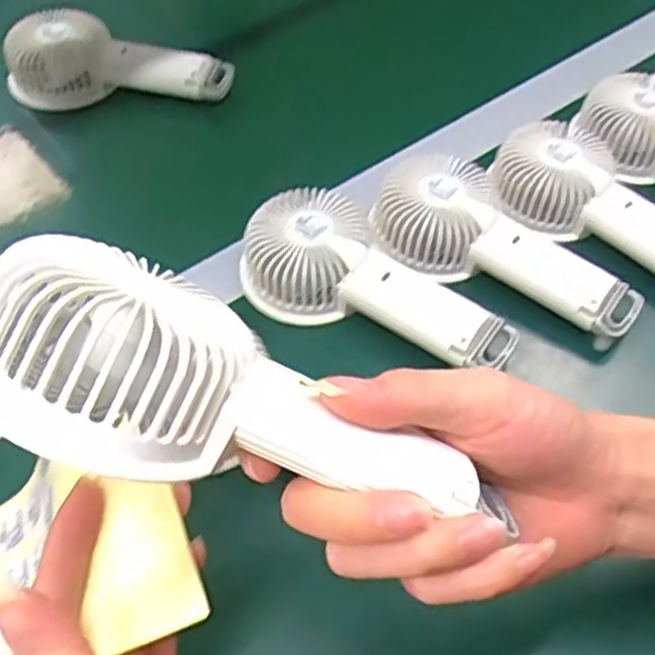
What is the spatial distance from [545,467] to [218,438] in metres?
0.112

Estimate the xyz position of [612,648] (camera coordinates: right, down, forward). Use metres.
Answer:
(0.135, 0.153, 0.341)

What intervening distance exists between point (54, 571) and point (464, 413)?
154mm

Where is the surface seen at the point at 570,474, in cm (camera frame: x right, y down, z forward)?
(8.5, 5.2, 25.1)

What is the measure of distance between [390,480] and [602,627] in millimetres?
193

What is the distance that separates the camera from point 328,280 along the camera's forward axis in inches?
17.02

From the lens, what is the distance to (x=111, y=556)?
0.880 ft

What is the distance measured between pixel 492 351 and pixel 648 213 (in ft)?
0.471

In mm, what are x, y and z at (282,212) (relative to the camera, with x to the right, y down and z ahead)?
(-28, -71, 446)

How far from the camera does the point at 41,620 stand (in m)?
0.213

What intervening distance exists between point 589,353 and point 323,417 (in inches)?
10.85

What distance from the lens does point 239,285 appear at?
464 mm

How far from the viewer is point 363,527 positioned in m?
0.210

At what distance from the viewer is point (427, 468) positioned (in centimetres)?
22.7

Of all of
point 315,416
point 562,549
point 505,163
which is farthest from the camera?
point 505,163

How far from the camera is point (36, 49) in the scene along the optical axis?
565mm

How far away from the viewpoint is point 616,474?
0.880 ft

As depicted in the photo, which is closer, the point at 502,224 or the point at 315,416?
the point at 315,416

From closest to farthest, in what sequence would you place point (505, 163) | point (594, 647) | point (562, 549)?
point (562, 549) → point (594, 647) → point (505, 163)

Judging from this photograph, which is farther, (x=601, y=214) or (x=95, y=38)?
(x=95, y=38)

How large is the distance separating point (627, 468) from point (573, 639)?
12.2 cm

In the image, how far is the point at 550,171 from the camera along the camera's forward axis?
47.4 cm

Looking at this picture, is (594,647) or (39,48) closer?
(594,647)
